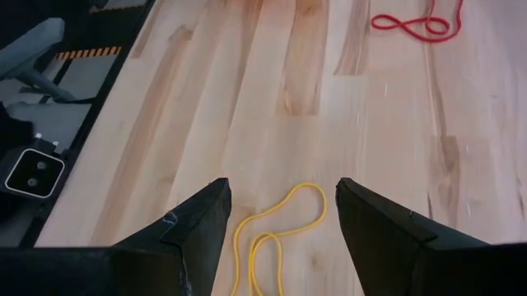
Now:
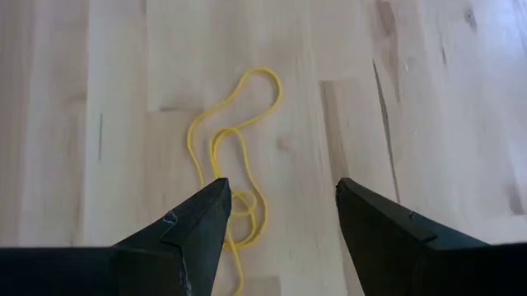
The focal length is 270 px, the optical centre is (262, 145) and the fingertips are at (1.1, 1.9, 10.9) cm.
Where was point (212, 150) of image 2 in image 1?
[252, 250]
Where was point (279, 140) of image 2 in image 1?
[314, 256]
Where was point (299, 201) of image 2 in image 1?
out of view
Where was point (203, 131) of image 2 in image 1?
[250, 231]
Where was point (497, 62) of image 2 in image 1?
out of view
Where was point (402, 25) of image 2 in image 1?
[467, 161]
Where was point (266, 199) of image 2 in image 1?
out of view
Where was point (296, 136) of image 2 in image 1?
[331, 258]
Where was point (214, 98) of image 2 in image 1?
[266, 202]
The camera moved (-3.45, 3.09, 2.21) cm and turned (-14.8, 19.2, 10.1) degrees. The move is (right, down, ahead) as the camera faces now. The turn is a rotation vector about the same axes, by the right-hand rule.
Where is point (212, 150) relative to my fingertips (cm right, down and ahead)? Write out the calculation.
Match in image 1: (252, 250)
Lens distortion: small
Without the rotation = (252, 250) rotated by (14.8, -19.2, -10.1) degrees = (174, 187)
Disparity in x = 174 − 212 = -38 px
Pixels from centre = 174 − 262 = -88 px
Depth = (focal length × move right − pixels from centre × move ahead) ÷ disparity = (270 × (-3.45) − (-88) × 2.21) ÷ (-38) = (-931.5 − (-194.48)) ÷ (-38) = -737.02 ÷ (-38) = 19.4 cm
Right of the camera = (x − centre x) × depth ÷ focal length = (212 − 262) × 19.4 ÷ 270 = -3.6 cm
Down from the camera = (y − centre y) × depth ÷ focal length = (150 − 145) × 19.4 ÷ 270 = 0.4 cm
From the fingertips = (right, down, depth) − fingertips = (-3.6, 0.4, 19.4) − (1.1, 1.9, 10.9) = (-4.7, -1.5, 8.5) cm
Between the fingers? no
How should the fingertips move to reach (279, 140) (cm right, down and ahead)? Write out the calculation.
Match in image 1: (314, 256)
Lens distortion: small
Without the rotation = (314, 256) rotated by (14.8, -19.2, -10.1) degrees = (234, 177)
Disparity in x = 234 − 279 = -45 px
Pixels from centre = 234 − 262 = -28 px
Depth = (focal length × move right − pixels from centre × move ahead) ÷ disparity = (270 × (-3.45) − (-28) × 2.21) ÷ (-45) = (-931.5 − (-61.88)) ÷ (-45) = -869.62 ÷ (-45) = 19.3 cm
Right of the camera = (x − centre x) × depth ÷ focal length = (279 − 262) × 19.3 ÷ 270 = 1.2 cm
Down from the camera = (y − centre y) × depth ÷ focal length = (140 − 145) × 19.3 ÷ 270 = -0.4 cm
From the fingertips = (right, down, depth) − fingertips = (1.2, -0.4, 19.3) − (1.1, 1.9, 10.9) = (0.1, -2.3, 8.4) cm
Between the fingers? no
